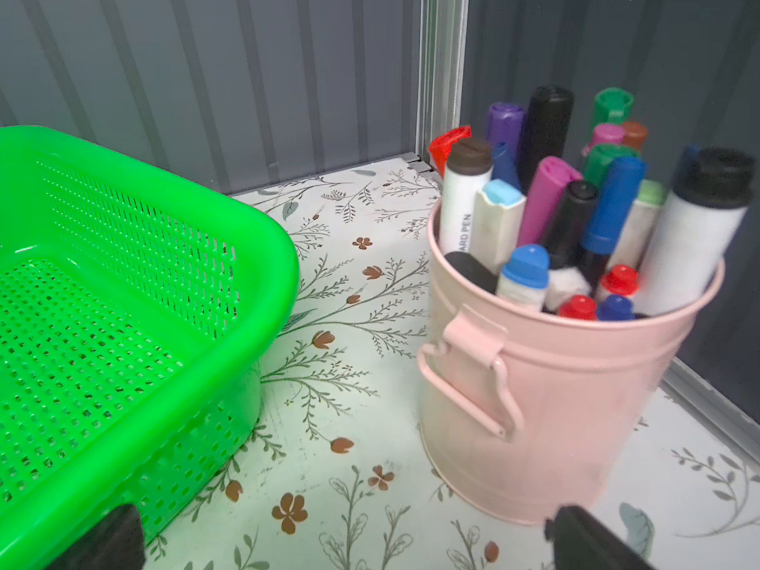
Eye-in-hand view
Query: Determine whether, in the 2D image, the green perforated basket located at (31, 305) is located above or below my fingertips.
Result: Above
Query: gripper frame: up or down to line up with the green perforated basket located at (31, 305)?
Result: Down
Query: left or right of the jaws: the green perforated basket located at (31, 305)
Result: Left
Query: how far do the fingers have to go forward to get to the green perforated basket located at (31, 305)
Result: 8.3 in
